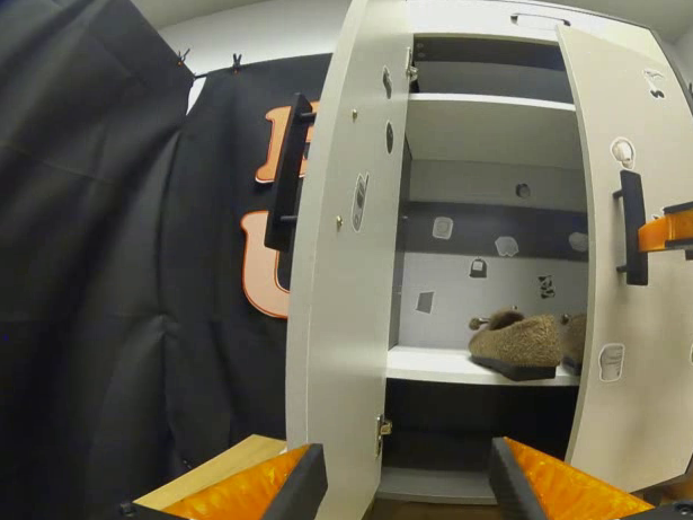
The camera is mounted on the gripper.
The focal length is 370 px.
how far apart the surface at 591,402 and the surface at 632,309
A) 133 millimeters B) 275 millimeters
A
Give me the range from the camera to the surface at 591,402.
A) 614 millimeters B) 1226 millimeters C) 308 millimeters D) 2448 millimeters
C
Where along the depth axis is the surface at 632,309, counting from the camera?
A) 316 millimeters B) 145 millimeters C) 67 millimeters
A
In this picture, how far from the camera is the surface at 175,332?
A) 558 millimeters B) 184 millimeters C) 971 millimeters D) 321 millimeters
C
